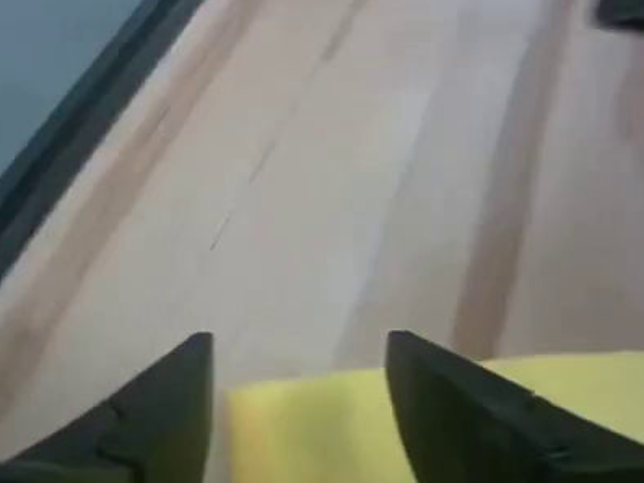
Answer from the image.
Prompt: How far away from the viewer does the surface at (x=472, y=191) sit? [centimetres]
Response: approx. 18.1 centimetres

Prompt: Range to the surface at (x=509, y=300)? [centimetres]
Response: approx. 16.4 centimetres

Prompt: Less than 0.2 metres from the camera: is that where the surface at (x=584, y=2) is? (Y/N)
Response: N

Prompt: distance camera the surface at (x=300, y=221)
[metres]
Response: approx. 0.164 metres

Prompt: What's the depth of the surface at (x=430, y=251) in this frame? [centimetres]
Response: approx. 16.7 centimetres

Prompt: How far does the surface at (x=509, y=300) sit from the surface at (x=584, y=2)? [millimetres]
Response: approx. 149 millimetres

